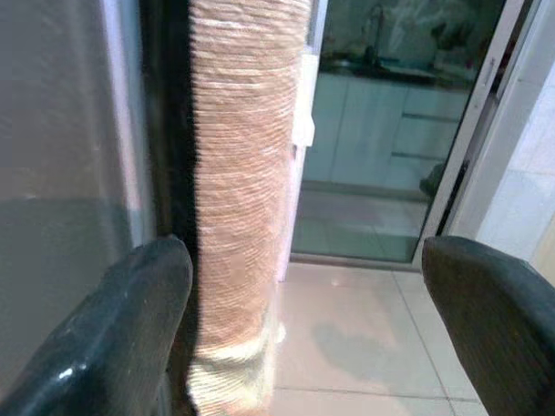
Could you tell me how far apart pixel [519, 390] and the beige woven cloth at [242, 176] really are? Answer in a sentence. Between pixel [519, 390] and the beige woven cloth at [242, 176], the distance is 76 mm.
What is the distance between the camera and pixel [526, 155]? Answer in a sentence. Seen from the camera, pixel [526, 155] lies at a depth of 1031 mm.
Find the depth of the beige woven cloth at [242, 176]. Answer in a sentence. The beige woven cloth at [242, 176] has a depth from the camera of 102 mm.
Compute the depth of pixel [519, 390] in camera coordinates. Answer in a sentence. The depth of pixel [519, 390] is 63 mm.
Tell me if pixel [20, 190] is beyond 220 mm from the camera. no
